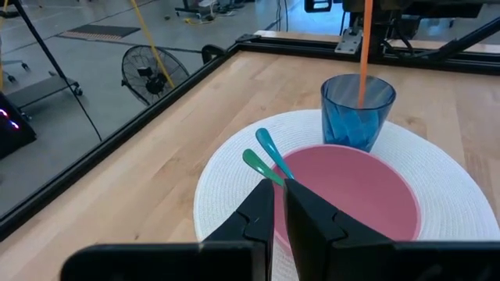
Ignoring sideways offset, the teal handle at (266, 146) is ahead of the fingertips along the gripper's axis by 17 cm.
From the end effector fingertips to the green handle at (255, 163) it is 16 cm.
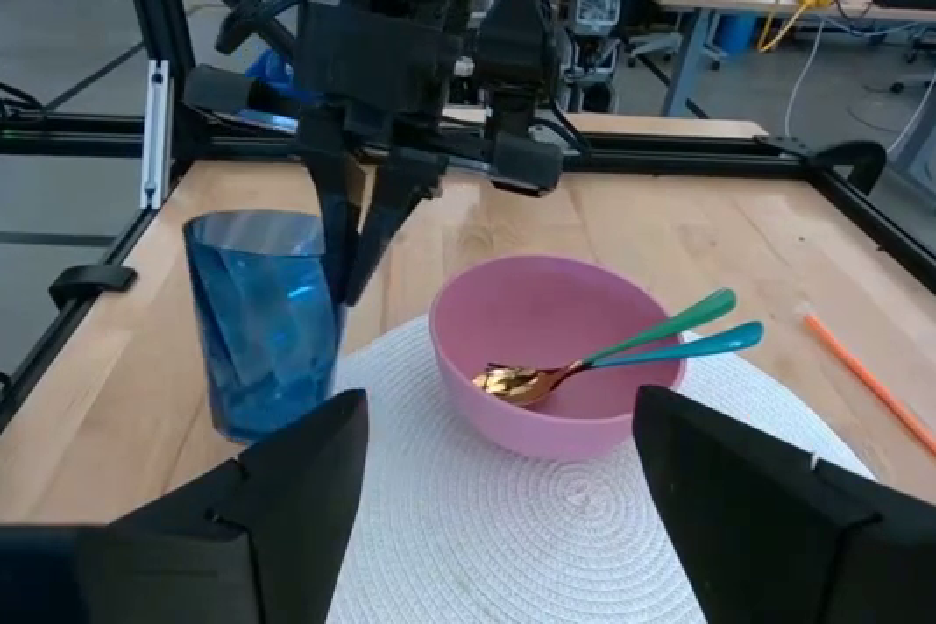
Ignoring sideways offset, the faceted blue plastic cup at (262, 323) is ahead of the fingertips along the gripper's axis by 15 cm.
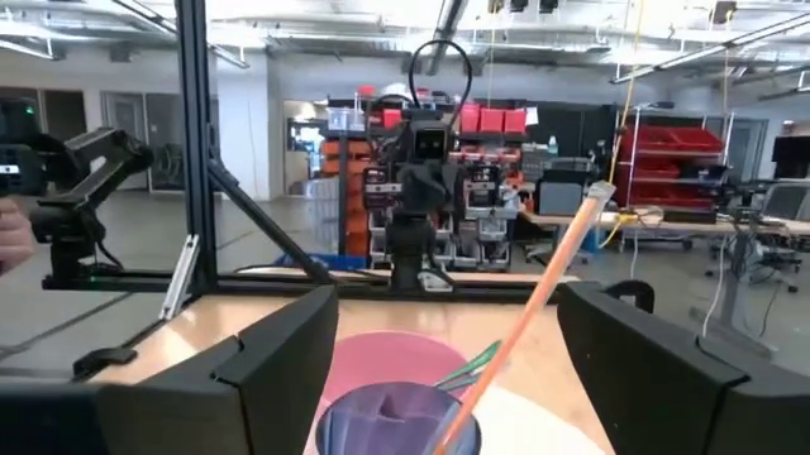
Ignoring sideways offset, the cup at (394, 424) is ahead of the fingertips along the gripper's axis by 10 cm.
